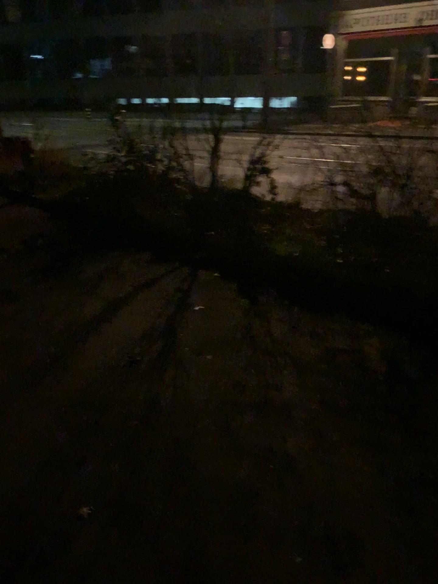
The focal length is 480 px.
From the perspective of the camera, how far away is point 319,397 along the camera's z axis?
242cm

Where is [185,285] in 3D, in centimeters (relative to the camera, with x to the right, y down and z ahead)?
(-27, 0, 396)

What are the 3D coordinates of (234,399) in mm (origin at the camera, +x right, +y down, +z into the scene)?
(85, 571, 2426)

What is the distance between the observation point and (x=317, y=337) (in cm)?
302

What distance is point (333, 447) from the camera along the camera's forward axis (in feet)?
6.80

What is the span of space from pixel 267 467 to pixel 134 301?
2.00 metres

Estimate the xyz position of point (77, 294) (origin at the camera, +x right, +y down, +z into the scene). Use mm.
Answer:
(-1120, 69, 3848)

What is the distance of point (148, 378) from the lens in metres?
2.63

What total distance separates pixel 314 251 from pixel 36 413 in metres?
2.40

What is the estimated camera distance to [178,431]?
2201 mm

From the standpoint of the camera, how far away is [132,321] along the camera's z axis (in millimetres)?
3326

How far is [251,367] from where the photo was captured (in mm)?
2711

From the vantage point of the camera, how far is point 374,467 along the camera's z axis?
1954 mm

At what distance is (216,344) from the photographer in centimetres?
298
